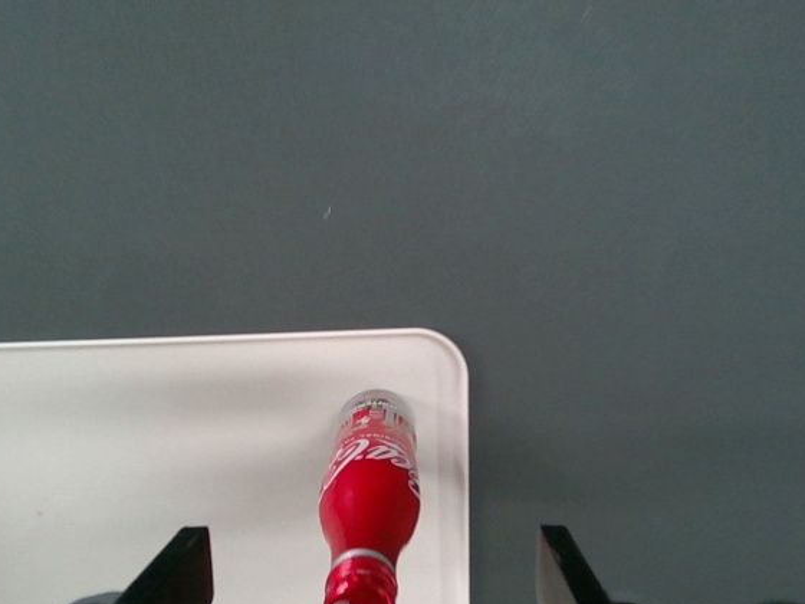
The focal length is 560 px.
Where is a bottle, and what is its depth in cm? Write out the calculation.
Pixel: (371, 505)
Edges: (319, 516), (419, 516)
Span in the image = 419 - 319 = 100 px
True span ≈ 4.4 cm
Depth = focal length × true span / span in the image = 560 × 4.4 / 100 = 24.6 cm
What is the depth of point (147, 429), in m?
0.36
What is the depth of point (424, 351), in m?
0.35
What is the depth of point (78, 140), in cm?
32.0
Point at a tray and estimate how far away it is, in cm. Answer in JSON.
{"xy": [124, 489], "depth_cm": 37.0}
